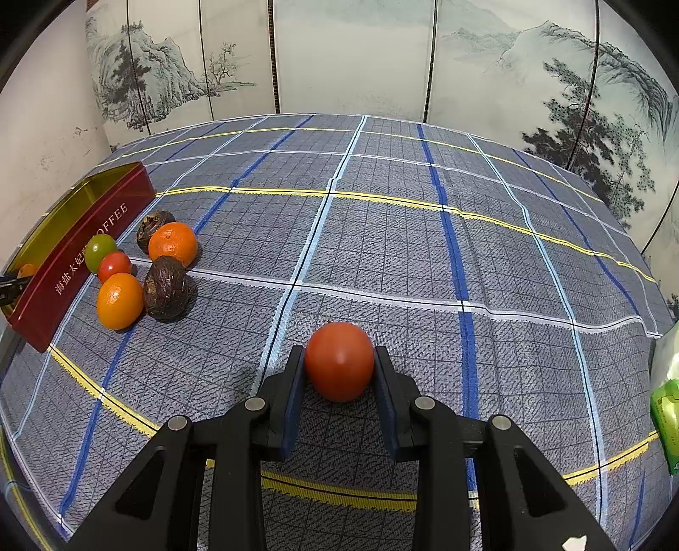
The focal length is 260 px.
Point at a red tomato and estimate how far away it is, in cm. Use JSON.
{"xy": [338, 356], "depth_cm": 9.8}
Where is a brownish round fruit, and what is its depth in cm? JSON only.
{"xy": [166, 284], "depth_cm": 12.7}
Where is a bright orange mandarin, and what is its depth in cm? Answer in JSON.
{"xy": [119, 301], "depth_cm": 12.0}
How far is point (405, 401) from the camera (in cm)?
8.0
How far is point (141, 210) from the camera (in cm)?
22.9
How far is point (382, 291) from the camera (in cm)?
15.5
